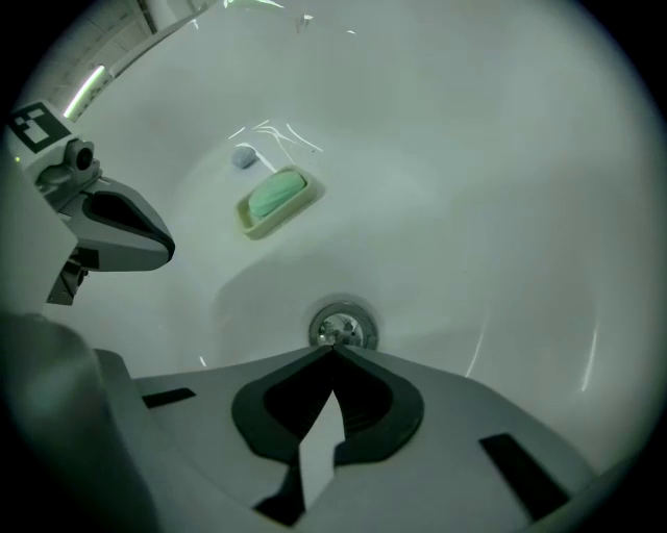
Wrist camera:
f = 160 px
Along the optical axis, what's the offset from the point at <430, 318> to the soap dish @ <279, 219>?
7 centimetres
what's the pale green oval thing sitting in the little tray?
it looks like a bar of soap.
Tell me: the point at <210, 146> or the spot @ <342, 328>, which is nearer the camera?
the spot @ <342, 328>
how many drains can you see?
just one
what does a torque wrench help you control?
how tightly a bolt or nut is turned
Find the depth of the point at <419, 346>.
14 centimetres
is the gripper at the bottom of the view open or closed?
closed, the tips are together
